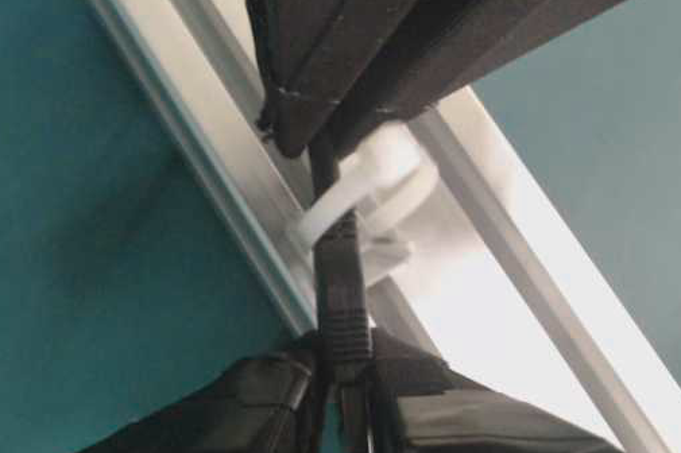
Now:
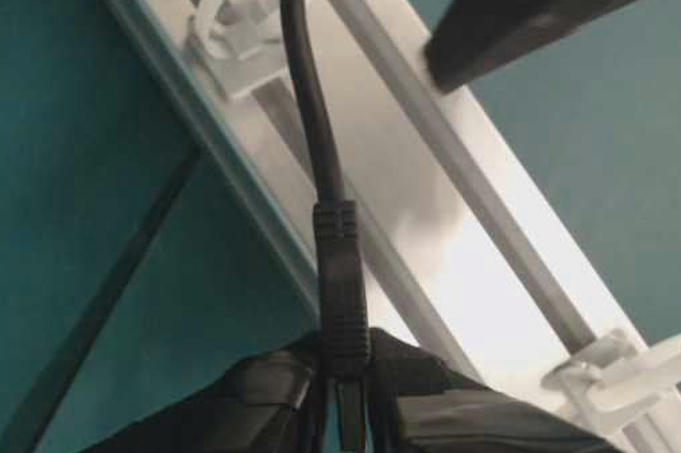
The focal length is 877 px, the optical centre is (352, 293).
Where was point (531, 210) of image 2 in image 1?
out of view
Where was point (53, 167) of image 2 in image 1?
[109, 345]
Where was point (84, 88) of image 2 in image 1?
[144, 247]
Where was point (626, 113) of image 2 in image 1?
out of view
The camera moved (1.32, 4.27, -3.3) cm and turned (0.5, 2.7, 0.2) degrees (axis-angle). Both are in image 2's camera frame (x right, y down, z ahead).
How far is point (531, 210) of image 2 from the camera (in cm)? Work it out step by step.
Match in image 1: out of view, so can't triangulate
Depth ≈ 19.6 cm
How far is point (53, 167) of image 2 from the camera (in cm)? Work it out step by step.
Match in image 1: (109, 345)
Lens distortion: small
With the camera's turn undone = (109, 345) rotated by (-0.5, -2.7, -0.2) degrees = (64, 354)
Disparity in y = 354 - 167 = 187 px
Pixels from centre = 354 - 293 = 61 px
Depth = (focal length · move down - pixels from centre · move ahead) / disparity = (877 · 4.27 - 61 · (-3.3)) / 187 = (3744.79 - (-201.3)) / 187 = 3946.09 / 187 = 21.1 cm
